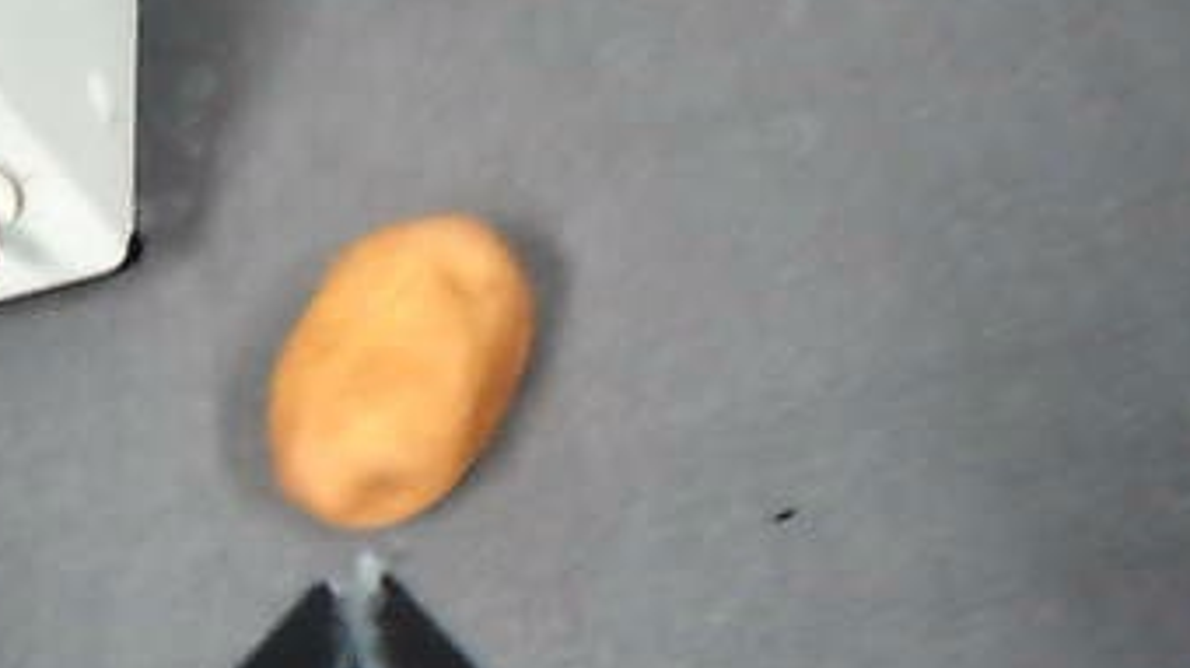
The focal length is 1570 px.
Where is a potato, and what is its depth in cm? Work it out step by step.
Pixel: (397, 372)
Edges: (324, 519), (474, 219)
Apparent size = sqrt((474 - 324)^2 + (519 - 219)^2) = 335 px
True size ≈ 9.1 cm
Distance from the camera = focal length * true size / apparent size = 1570 * 9.1 / 335 = 42.6 cm
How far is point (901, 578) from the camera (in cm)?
38.5
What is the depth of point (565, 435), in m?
0.436
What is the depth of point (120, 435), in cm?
48.2
